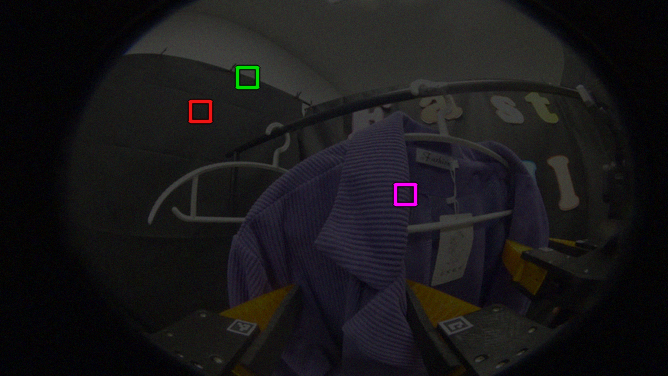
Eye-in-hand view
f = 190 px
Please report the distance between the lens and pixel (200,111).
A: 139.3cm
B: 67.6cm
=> B
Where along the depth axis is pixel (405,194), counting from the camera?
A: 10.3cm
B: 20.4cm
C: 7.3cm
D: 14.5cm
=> A
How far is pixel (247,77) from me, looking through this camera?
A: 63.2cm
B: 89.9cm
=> B
